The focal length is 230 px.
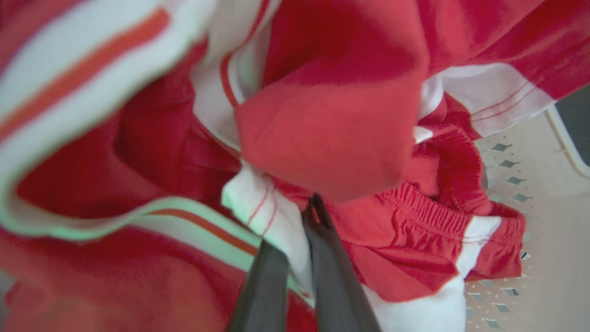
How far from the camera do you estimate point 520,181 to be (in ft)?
0.463

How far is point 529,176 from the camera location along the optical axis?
0.137 meters

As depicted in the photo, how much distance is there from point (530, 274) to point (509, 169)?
66 millimetres

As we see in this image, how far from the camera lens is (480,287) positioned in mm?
143

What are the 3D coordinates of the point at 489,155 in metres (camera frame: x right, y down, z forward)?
(0.135, -0.014, 0.153)

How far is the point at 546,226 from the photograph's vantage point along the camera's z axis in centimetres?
13.0

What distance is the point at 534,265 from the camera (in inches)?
5.06

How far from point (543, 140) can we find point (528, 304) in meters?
0.095

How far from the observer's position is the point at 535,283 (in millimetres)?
123

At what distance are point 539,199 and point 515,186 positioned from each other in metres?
0.014

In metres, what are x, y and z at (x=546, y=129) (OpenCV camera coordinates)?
(0.144, -0.027, 0.122)

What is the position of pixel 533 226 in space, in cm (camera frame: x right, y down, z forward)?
(15.1, 3.2, 13.6)

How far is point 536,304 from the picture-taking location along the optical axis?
0.117 meters

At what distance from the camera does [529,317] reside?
0.115 m

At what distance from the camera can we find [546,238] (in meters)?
0.129
